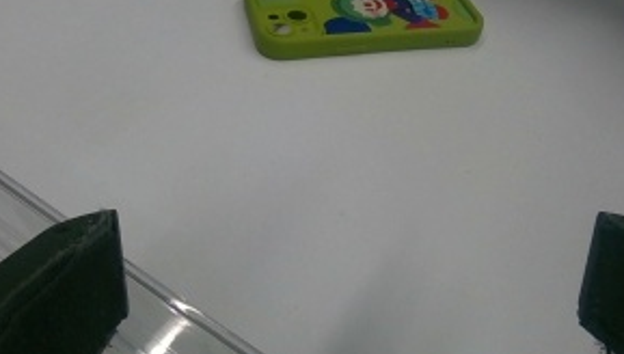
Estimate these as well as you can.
[INFO] depth diff the green case at x=361, y=11 - the spot at pixel x=91, y=186 (centimetres): 9.4
[INFO] the spot at pixel x=337, y=229 depth value (centimetres): 20.6
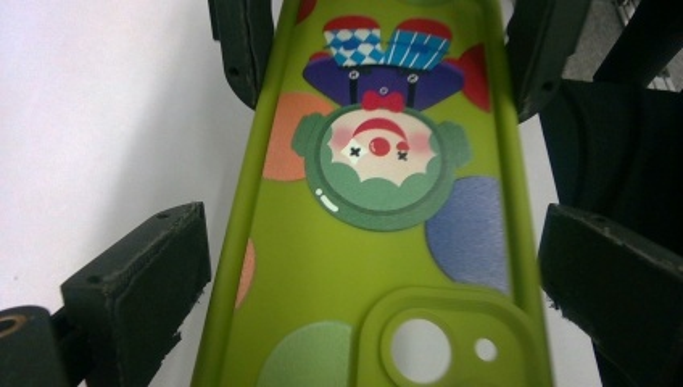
[INFO] depth diff the spot at pixel x=195, y=120 - the case at x=379, y=242 (centimetres): 10.8
[INFO] the spot at pixel x=339, y=194 depth value (centimetres): 8.5
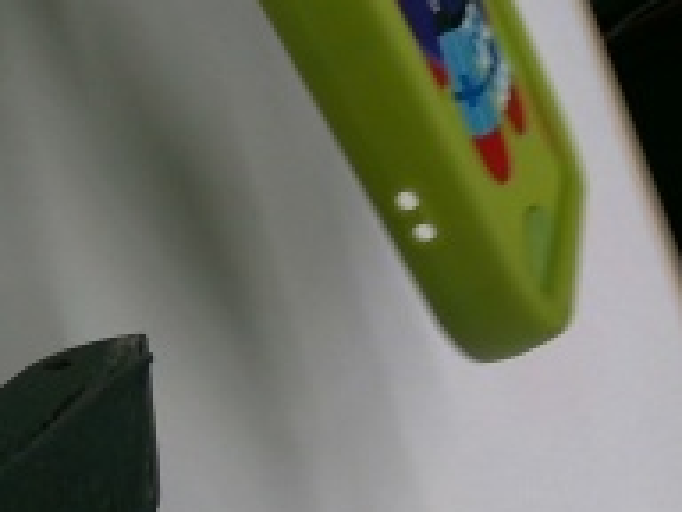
[INFO] depth diff the spot at pixel x=602, y=414 - the spot at pixel x=87, y=446 (centimetres): 20.9
[INFO] the spot at pixel x=467, y=428 depth value (centimetres): 21.3
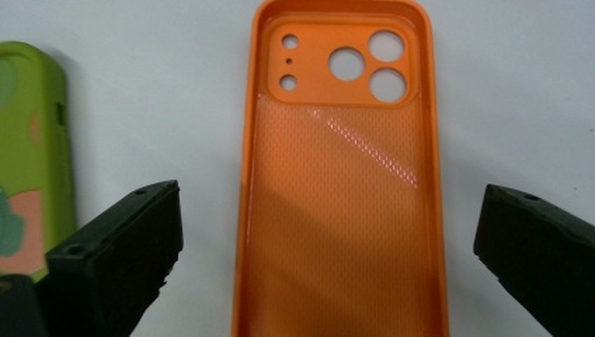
[INFO] depth diff the orange case at x=340, y=183 - the spot at pixel x=493, y=238 (centimetres): 3.8
[INFO] the green case at x=32, y=153 depth value (centimetres): 11.5
